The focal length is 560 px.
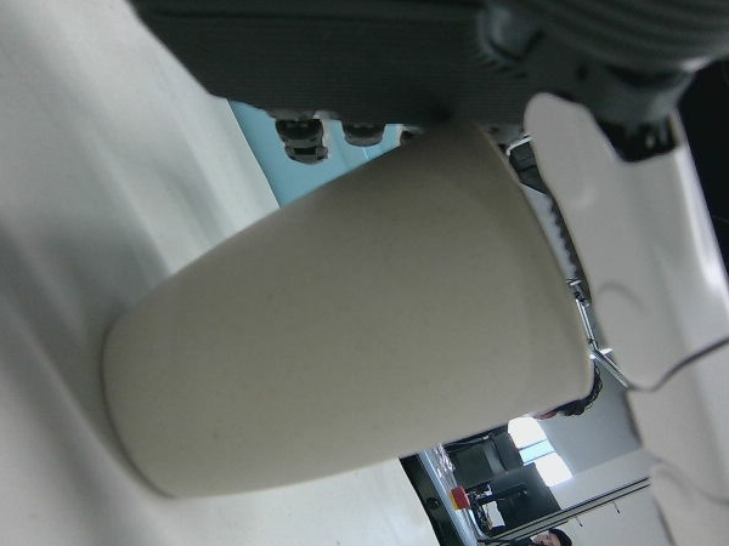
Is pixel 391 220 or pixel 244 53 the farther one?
pixel 391 220

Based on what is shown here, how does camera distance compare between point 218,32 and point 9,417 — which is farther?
point 9,417

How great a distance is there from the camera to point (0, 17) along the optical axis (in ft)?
0.52

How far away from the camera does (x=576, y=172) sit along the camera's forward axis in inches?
3.10

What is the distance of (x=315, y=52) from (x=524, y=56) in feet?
0.10

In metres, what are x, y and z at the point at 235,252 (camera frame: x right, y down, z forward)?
(-0.029, -0.005, 0.126)

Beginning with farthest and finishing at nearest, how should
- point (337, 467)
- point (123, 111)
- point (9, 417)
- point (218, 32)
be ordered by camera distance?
point (123, 111) > point (337, 467) > point (9, 417) > point (218, 32)

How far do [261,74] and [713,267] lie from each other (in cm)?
7.2

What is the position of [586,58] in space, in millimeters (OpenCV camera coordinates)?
(27, -27, 69)

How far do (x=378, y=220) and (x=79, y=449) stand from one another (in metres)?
0.08

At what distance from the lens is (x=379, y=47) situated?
0.267 feet

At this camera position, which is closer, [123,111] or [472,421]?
[472,421]

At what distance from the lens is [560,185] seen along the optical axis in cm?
8.2

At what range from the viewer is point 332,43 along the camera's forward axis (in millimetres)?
81

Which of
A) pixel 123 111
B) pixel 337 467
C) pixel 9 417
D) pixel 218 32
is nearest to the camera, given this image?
pixel 218 32

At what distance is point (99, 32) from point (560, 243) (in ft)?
0.70

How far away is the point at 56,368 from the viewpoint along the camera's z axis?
0.401 ft

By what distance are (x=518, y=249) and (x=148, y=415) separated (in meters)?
0.09

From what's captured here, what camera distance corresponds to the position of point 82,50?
0.20 meters

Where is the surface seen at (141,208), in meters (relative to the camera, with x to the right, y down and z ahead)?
(-0.079, -0.023, 0.200)

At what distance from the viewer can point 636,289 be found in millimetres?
78

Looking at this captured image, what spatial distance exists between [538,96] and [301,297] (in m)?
0.06

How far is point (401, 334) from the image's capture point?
0.348ft
